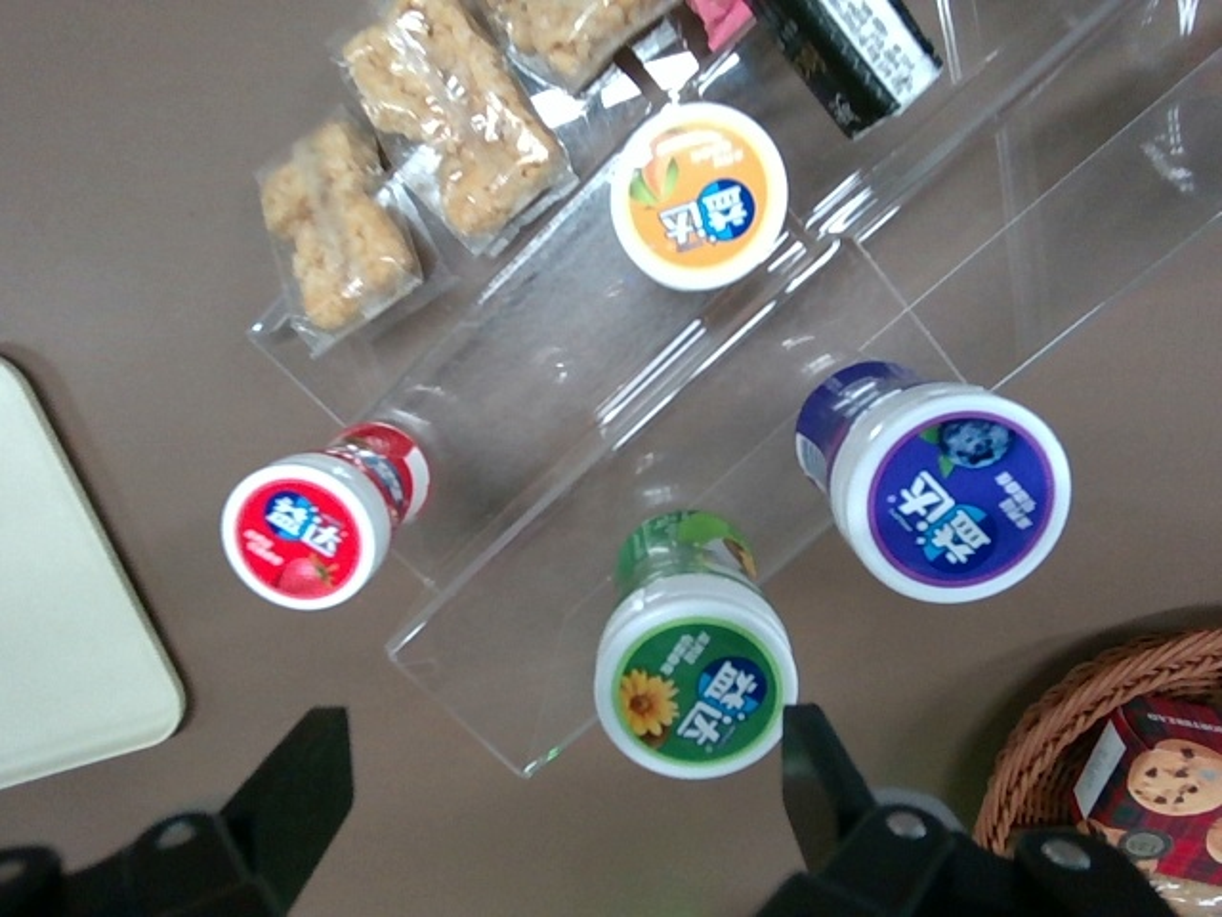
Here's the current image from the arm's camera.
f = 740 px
Sorting the blue canister and the green gum by pixel x in descending order, which comes first, the green gum or the blue canister?

the blue canister

If a loop walks image rows from top to bottom, which of the green gum or the blue canister does it hit first?

the blue canister

Reading the objects left to right like words in a sentence, does the blue canister come before or after the green gum?

after

